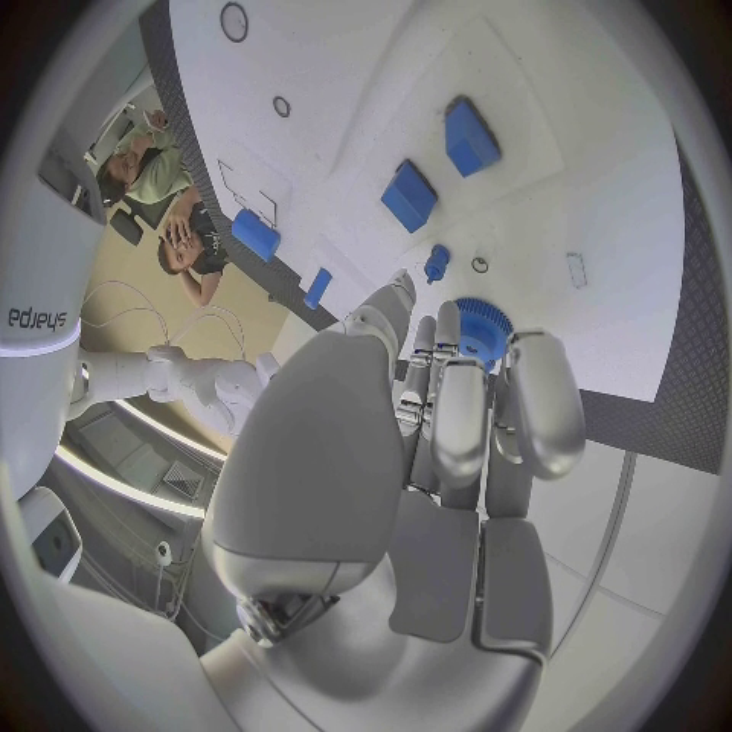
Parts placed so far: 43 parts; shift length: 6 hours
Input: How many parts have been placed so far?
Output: So far, 43 parts have been placed.
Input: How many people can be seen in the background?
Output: There are two people in the background.
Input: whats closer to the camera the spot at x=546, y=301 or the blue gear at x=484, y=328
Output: spot at x=546, y=301
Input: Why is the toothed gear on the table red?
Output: The toothed gear is actually blue, not red.
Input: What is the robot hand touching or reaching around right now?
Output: Apparently the blue gear
